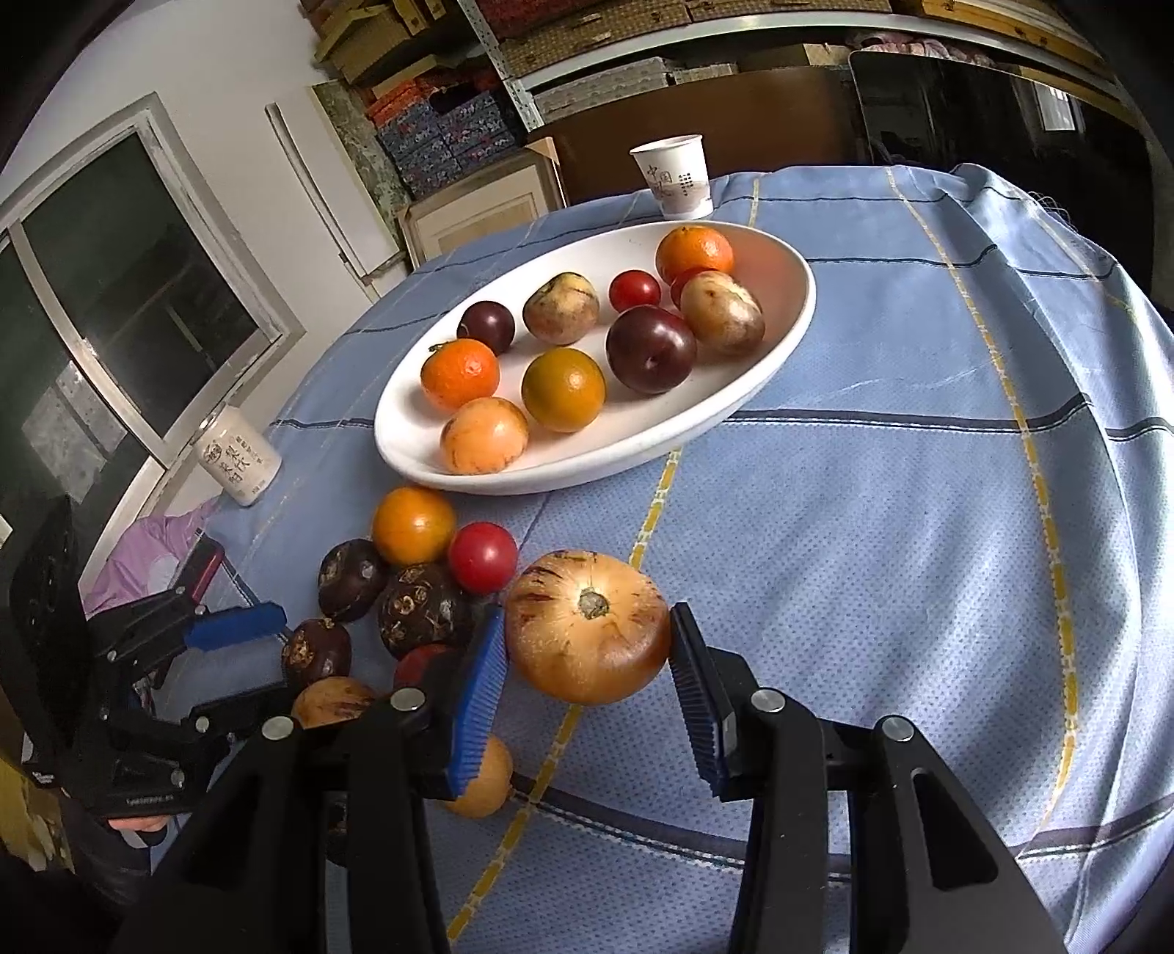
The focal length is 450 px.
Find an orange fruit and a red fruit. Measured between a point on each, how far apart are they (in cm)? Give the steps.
Orange fruit: at (564, 389), depth ≈ 18.4 cm
Red fruit: at (483, 551), depth ≈ 16.5 cm
Difference across the image ≈ 7.1 cm
Depth difference = 18.4 - 16.5 = 1.9 cm
Straight-line distance = √(difference across the image² + depth difference²) = √(7.1² + 1.9²) = 7.3 cm
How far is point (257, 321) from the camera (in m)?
1.085
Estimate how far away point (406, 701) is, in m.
0.077
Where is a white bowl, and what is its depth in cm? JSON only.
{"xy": [409, 442], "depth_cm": 23.3}
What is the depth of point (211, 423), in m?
0.294
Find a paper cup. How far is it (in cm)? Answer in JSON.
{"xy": [674, 170], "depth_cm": 33.8}
